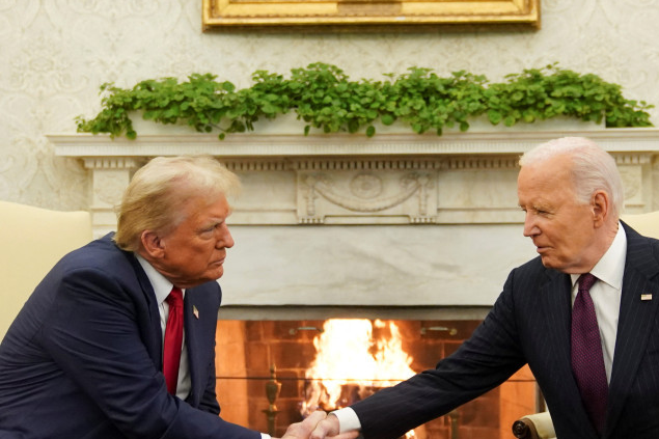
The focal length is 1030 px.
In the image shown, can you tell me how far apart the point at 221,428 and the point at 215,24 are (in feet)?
9.53

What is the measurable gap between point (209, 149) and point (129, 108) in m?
0.41

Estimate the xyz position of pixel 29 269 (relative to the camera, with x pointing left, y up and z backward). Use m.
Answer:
(0.94, -0.15, -3.28)

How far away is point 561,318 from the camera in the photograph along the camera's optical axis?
2713 mm

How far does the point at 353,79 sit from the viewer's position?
5108 mm

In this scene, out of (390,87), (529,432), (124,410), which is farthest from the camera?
(390,87)

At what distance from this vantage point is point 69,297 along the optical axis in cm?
254

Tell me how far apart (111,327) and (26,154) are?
2848 millimetres

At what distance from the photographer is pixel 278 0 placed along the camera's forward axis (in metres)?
5.09

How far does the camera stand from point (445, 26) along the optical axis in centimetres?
505

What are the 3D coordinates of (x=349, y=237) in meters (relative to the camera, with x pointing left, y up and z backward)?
(-0.09, -0.08, -4.83)

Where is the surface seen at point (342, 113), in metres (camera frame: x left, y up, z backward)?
(-0.06, 0.47, -4.57)

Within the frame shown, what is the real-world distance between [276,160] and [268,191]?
166 millimetres

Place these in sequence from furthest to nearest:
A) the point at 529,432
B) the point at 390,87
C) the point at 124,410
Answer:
the point at 390,87
the point at 529,432
the point at 124,410

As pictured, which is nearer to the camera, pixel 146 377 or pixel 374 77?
pixel 146 377

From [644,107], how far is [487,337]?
225 centimetres

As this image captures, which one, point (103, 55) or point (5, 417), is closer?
point (5, 417)

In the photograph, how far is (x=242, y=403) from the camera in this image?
4999 mm

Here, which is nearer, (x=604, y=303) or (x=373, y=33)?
(x=604, y=303)

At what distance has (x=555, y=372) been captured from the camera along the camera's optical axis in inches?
106

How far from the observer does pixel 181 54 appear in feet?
17.0

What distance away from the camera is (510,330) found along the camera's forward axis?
293 centimetres

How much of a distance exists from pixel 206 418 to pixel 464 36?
9.91ft
